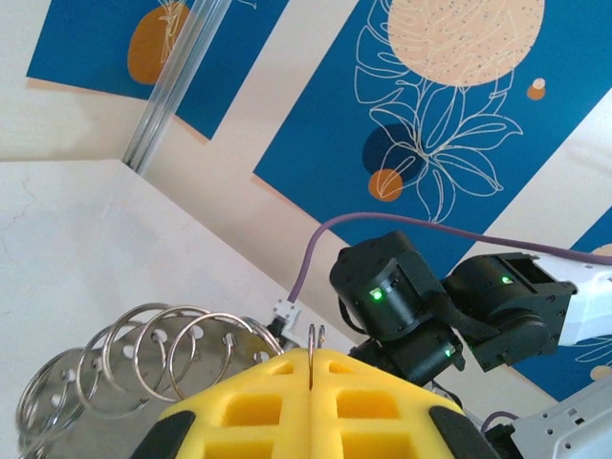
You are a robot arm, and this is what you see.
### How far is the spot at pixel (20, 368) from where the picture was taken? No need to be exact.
It's 325 millimetres away.

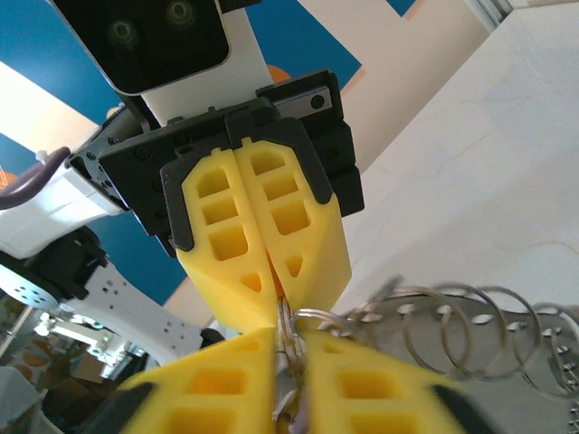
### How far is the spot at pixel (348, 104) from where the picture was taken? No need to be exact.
It's 728 millimetres away.

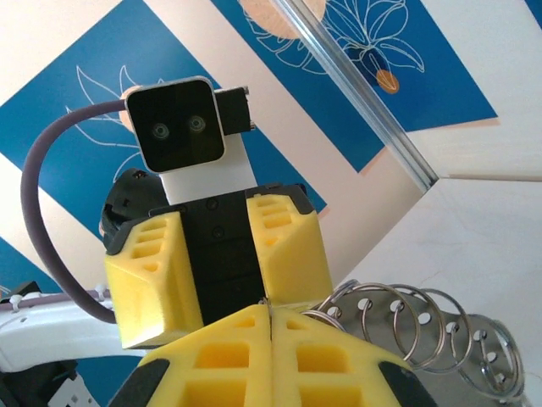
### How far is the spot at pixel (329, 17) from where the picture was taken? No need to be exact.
It's 682 millimetres away.

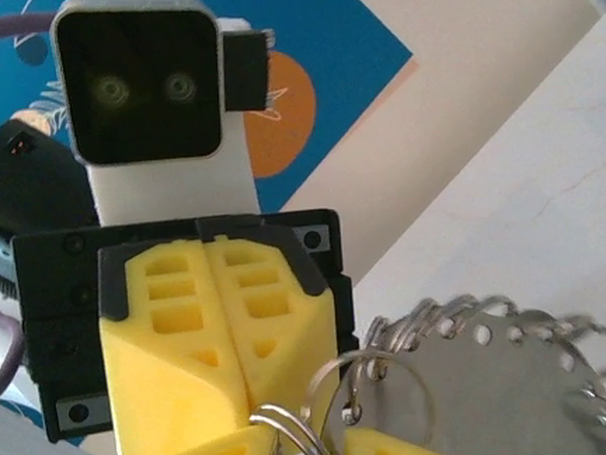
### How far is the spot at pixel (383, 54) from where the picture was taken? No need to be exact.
It's 711 millimetres away.

